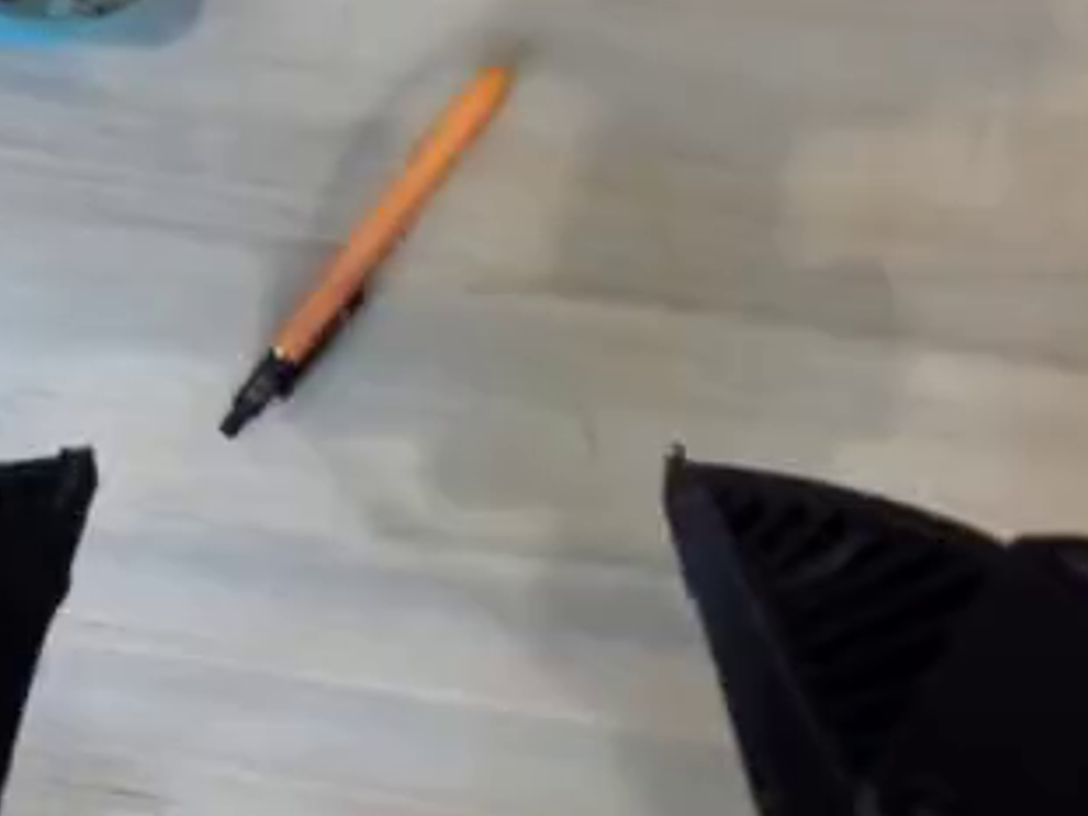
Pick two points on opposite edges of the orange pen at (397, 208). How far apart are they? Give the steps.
Real size ~ 14.3 cm
Edges: (235, 436), (498, 68)
Apparent size = sqrt((498 - 235)**2 + (436 - 68)**2) = 452 px
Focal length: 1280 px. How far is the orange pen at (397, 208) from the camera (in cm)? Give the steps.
Distance from the camera = focal length * real size / apparent size = 1280 * 14.3 / 452 = 40.5 cm
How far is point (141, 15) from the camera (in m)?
0.40
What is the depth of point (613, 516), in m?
0.42
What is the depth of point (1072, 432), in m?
0.41
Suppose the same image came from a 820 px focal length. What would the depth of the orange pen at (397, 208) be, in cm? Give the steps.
Distance from the camera = focal length * real size / apparent size = 820 * 14.3 / 452 = 25.9 cm
